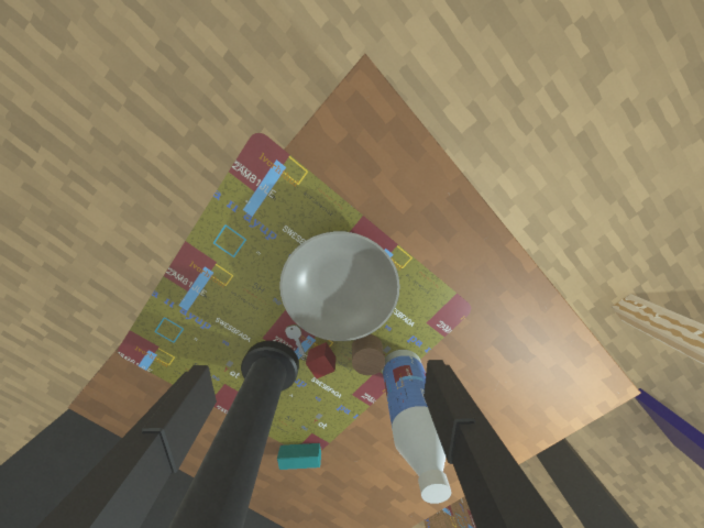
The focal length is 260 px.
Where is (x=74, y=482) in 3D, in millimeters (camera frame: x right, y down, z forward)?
(-511, 402, 475)

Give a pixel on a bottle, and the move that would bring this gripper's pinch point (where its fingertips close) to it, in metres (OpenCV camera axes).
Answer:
(415,424), offset (0.085, 0.142, 0.203)

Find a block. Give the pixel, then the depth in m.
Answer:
(321, 361), 0.388 m

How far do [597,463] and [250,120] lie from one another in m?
2.493

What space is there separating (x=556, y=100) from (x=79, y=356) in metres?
2.251

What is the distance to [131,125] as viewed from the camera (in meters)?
0.905

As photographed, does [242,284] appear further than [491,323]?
No

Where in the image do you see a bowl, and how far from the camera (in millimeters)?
(339, 286), 380 millimeters

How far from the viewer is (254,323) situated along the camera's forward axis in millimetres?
404

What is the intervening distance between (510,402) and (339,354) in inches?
12.70

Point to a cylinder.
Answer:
(367, 355)

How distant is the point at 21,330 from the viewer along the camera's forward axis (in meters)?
1.167

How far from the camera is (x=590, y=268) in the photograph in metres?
1.095

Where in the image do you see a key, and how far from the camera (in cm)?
(295, 336), 40.8 cm

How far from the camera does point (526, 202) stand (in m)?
1.003

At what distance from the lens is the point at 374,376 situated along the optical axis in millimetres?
439

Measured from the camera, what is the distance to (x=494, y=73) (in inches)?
34.00

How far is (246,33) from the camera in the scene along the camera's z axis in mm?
823

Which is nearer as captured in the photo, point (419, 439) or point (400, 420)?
point (419, 439)

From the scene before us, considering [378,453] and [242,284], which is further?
[378,453]

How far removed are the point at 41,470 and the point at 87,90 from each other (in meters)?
1.090

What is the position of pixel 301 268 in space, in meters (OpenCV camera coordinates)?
(-0.070, 0.007, 0.360)
